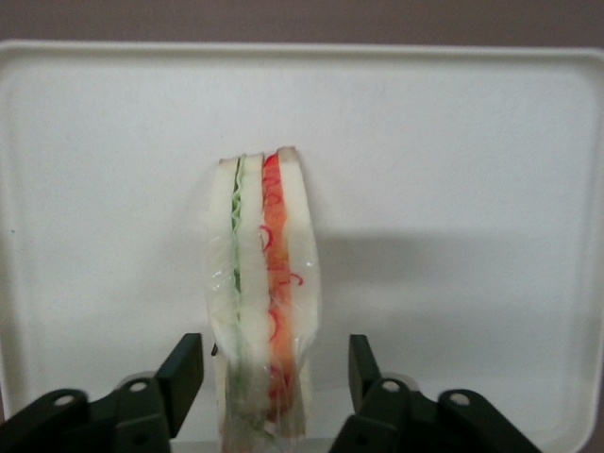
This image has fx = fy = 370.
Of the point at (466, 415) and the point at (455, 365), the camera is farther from the point at (455, 365).
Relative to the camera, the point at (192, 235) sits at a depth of 21.9 cm.
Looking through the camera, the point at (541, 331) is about 23.8 cm away.
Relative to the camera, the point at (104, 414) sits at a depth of 10.4 cm.
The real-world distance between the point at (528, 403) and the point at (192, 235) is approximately 24.7 cm.
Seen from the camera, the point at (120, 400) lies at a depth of 10.6 cm.
